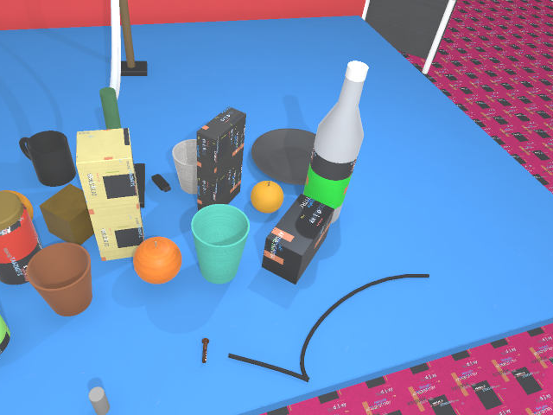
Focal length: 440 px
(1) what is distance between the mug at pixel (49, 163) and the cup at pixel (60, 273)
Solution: I get 23.3 centimetres.
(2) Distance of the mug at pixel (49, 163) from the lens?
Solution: Approximately 78.0 centimetres.
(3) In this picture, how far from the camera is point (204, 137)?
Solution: Maybe 68.7 centimetres.
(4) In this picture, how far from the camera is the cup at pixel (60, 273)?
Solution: I'd estimate 65.3 centimetres.
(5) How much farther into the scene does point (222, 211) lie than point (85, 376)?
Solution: by 10.7 centimetres
